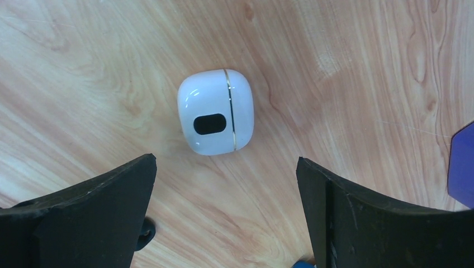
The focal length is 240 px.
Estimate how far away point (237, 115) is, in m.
0.14
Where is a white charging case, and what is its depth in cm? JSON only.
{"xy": [214, 93], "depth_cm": 13.0}
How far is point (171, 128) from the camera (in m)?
0.16
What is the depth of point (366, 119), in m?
0.20
